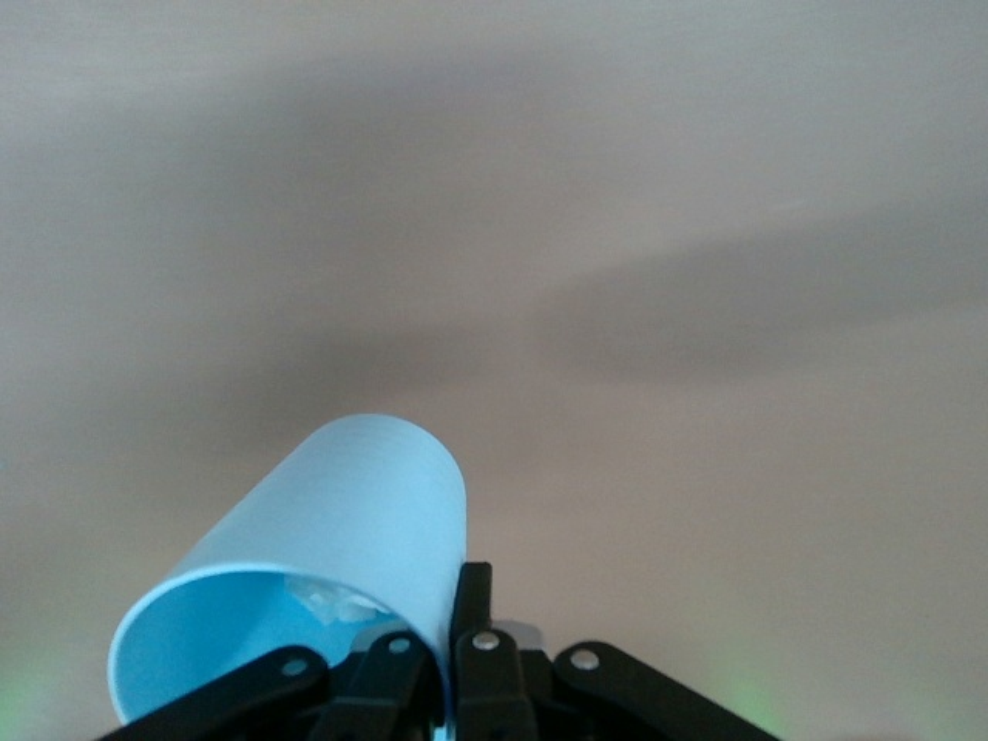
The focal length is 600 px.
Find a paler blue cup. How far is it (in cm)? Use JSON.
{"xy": [345, 544], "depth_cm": 12.7}
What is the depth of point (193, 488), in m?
0.37
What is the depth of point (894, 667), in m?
0.42
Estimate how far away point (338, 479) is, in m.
0.15
